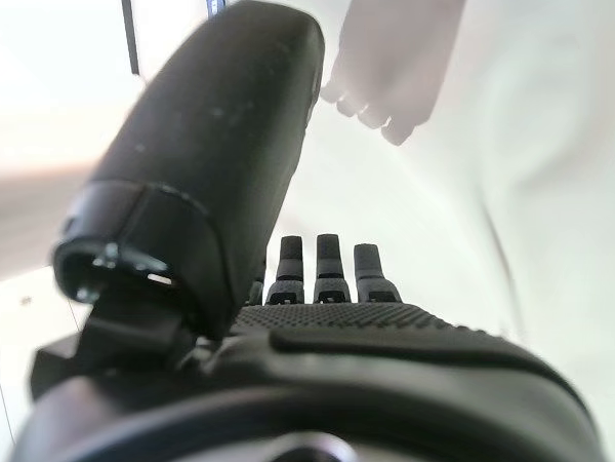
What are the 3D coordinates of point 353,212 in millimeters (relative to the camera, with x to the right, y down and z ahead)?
(54, -23, 373)

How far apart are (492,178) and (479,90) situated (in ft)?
0.23

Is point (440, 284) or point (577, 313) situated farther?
point (440, 284)

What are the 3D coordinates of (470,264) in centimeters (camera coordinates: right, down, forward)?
(13.6, 2.8, 27.2)

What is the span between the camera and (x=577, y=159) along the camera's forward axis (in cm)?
22.4

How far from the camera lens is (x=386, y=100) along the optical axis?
30.5 centimetres

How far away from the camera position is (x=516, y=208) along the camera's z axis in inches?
9.68

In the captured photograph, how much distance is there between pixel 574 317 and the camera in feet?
0.73

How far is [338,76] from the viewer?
33.4 centimetres

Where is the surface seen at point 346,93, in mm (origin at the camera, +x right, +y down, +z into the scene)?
(41, -145, 331)

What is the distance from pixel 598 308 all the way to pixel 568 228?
0.06 m

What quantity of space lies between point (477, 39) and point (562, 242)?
0.17 metres

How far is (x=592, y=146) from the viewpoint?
22.0 centimetres

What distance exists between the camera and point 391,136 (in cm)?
30.9

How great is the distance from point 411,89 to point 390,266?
0.588ft

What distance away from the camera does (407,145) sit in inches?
11.83

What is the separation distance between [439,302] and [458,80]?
0.20m

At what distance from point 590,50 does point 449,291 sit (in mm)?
205

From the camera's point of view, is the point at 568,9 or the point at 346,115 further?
the point at 346,115

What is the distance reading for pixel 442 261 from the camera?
29.8 centimetres
